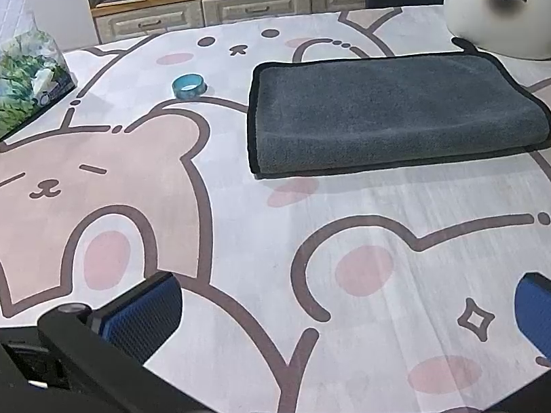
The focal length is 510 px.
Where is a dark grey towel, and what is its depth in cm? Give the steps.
Location: (391, 112)
Opposite edges: (246, 126), (529, 91)
Size in the image = √((529 - 246)² + (126 - 91)²) = 285 px
Actual size ≈ 29.6 cm
Distance from the camera = focal length × actual size / size in the image = 510 × 29.6 / 285 = 53.0 cm
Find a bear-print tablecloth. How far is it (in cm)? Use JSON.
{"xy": [91, 206], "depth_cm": 42.2}
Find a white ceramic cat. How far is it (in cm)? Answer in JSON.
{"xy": [508, 13], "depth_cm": 58.1}
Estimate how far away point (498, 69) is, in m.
0.562
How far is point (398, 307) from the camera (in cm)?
35.0
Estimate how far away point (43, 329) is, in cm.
7.9
